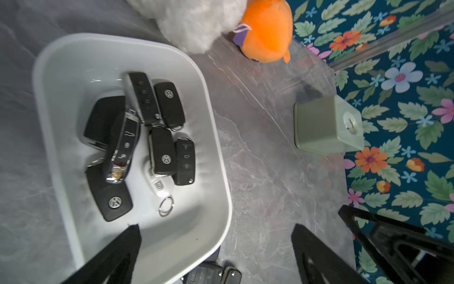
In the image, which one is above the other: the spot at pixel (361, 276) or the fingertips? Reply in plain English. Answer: The fingertips appear above the spot at pixel (361, 276) in the image.
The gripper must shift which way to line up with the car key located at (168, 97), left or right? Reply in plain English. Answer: The car key located at (168, 97) lies to the gripper's left.
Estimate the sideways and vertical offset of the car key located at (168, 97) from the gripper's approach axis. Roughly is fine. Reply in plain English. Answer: The in-plane displacement from the gripper axis to the car key located at (168, 97) amounts to 8 cm to the left and 4 cm up.
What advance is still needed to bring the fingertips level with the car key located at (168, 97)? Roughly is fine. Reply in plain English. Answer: The approach-axis offset between the TCP and the car key located at (168, 97) is 18 cm.
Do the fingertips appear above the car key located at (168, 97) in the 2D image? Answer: No.
